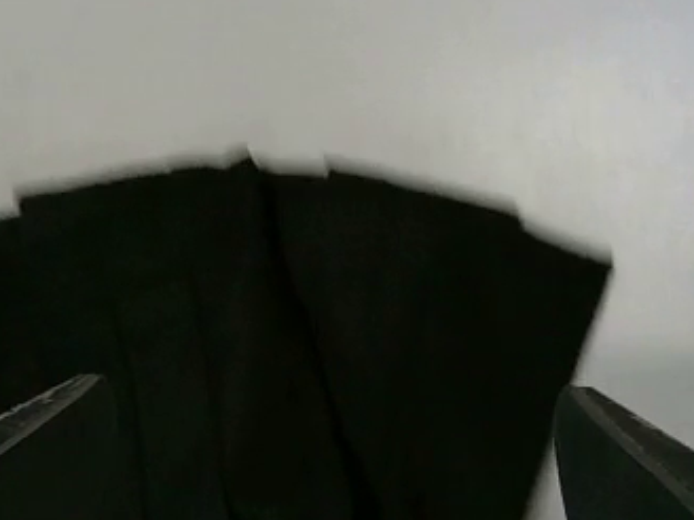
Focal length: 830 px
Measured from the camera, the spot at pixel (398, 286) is 30.9 cm away.
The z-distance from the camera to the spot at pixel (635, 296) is 27.8 cm.
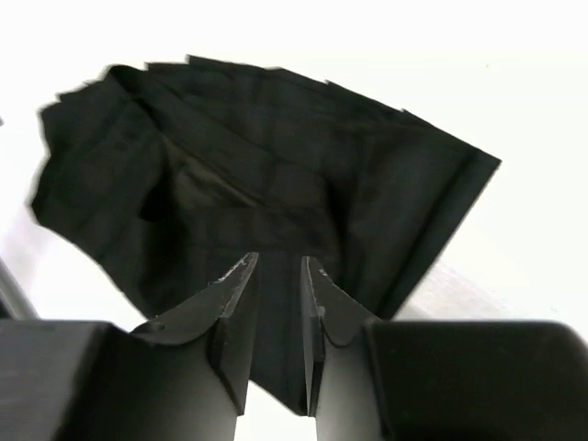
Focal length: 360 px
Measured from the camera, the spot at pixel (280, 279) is 26.3 cm away.
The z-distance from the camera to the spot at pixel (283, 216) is 27.0 cm.
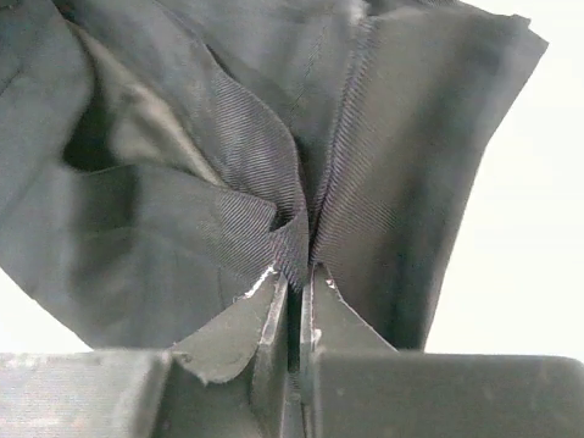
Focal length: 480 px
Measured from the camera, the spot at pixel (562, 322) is 20.6 cm away.
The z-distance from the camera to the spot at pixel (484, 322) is 21.8 cm.
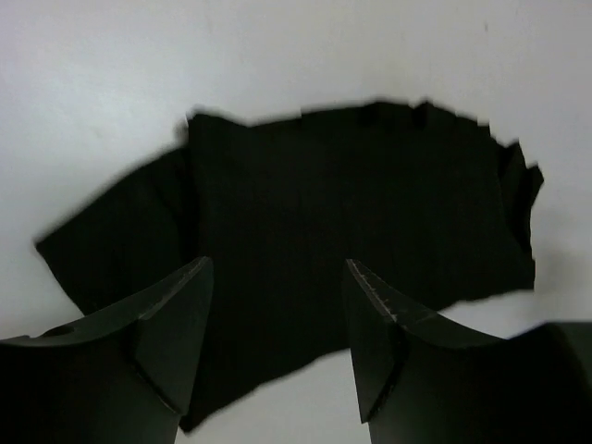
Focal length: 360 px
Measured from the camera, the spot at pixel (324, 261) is 29.7 cm away.
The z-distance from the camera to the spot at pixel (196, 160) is 24.8 cm.
